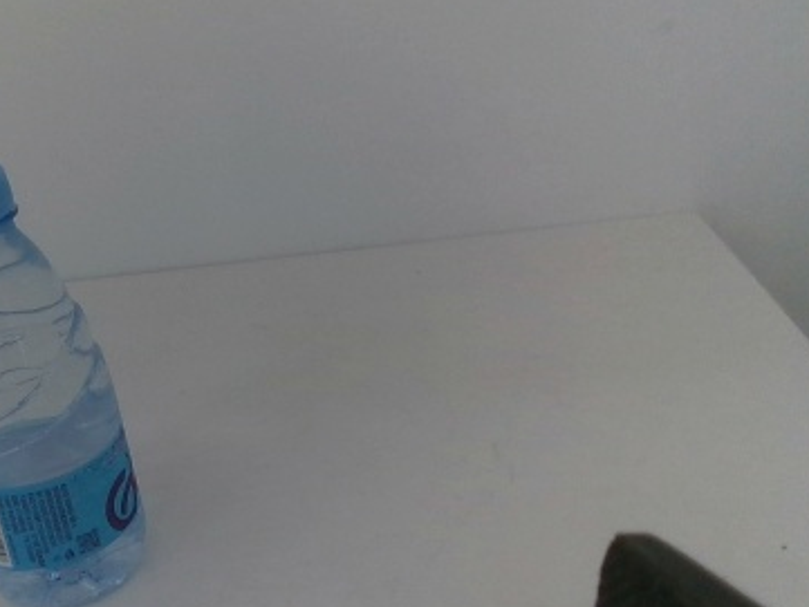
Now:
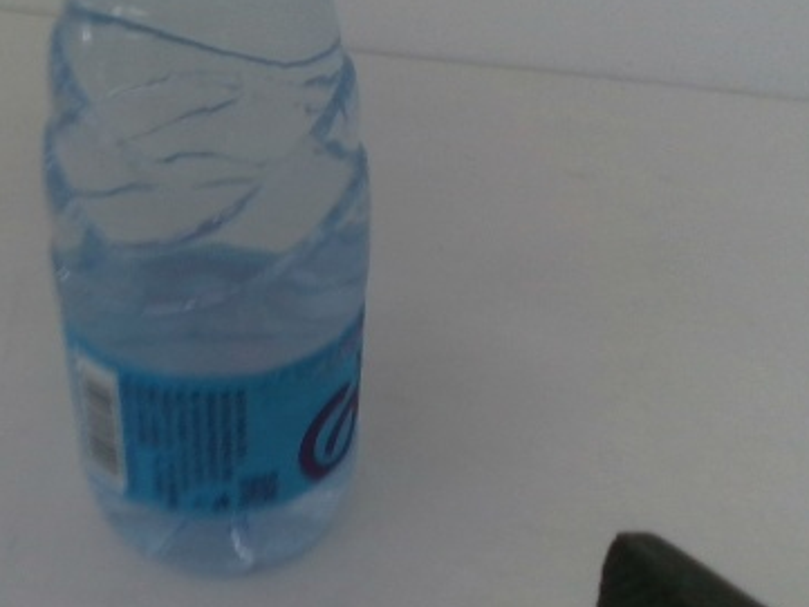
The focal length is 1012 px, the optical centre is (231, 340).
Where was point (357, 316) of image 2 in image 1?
[119, 434]
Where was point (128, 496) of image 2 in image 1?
[15, 567]
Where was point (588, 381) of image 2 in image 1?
[274, 443]
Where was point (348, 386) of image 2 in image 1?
[125, 472]
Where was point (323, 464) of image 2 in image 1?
[123, 519]
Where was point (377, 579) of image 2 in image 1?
[171, 580]
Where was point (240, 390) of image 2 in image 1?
[62, 485]
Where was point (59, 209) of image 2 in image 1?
out of view
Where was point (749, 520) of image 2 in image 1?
[368, 490]
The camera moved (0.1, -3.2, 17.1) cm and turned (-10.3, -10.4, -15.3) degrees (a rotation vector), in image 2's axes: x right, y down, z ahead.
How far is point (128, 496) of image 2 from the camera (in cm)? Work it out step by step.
In image 1: (15, 567)
Lens distortion: small
With the camera's turn undone = (15, 567) rotated by (10.3, 10.4, 15.3) degrees = (177, 342)
Parallax in y = 342 - 496 = -154 px
Pixels from centre = 342 - 340 = 2 px
Depth = (focal length · move down - pixels from centre · move ahead) / parallax = (1012 · (-3.2) - 2 · 17.1) / (-154) = (-3238.4 - 34.2) / (-154) = -3272.6 / (-154) = 21.3 cm
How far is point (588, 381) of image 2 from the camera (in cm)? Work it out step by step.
In image 1: (274, 443)
Lens distortion: small
With the camera's turn undone = (274, 443) rotated by (10.3, 10.4, 15.3) degrees = (454, 295)
Parallax in x = 454 - 588 = -134 px
Pixels from centre = 454 - 231 = 223 px
Depth = (focal length · move right - pixels from centre · move ahead) / parallax = (1012 · 0.1 - 223 · 17.1) / (-134) = (101.2 - 3813.3) / (-134) = -3712.1 / (-134) = 27.7 cm
